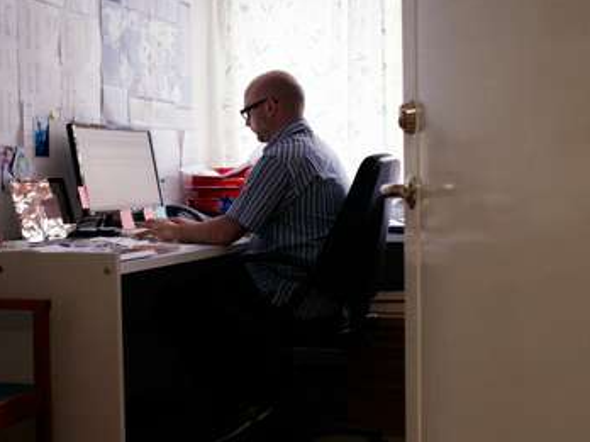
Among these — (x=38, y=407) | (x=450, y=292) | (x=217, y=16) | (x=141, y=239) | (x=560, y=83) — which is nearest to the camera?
(x=560, y=83)

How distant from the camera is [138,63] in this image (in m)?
3.32

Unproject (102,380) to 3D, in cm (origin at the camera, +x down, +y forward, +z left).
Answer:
(38, 214, 46)

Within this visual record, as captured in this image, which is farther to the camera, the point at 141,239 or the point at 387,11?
the point at 387,11

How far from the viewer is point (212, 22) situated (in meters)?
3.89

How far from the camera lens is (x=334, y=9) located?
373 centimetres

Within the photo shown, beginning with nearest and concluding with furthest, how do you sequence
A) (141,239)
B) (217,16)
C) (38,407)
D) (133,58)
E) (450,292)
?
(450,292) → (38,407) → (141,239) → (133,58) → (217,16)

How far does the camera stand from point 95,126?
9.65 feet

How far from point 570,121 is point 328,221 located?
6.24ft

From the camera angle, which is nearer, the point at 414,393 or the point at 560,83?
the point at 560,83

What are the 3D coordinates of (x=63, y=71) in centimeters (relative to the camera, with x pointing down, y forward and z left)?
(-48, 286, 74)

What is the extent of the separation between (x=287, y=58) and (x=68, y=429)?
2090 mm

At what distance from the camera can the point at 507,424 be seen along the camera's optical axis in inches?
36.6

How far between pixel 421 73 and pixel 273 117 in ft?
5.77

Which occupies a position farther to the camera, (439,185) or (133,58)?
(133,58)

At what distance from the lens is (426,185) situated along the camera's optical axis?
119 cm

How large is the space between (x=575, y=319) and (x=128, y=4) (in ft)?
8.98

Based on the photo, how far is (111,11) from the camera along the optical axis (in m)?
3.14

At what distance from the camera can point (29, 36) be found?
2690mm

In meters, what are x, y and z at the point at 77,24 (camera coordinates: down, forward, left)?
(-0.65, 2.93, 0.72)

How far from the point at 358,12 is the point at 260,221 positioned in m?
1.41

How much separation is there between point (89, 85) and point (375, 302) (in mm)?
1270

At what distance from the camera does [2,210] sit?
2.59 m
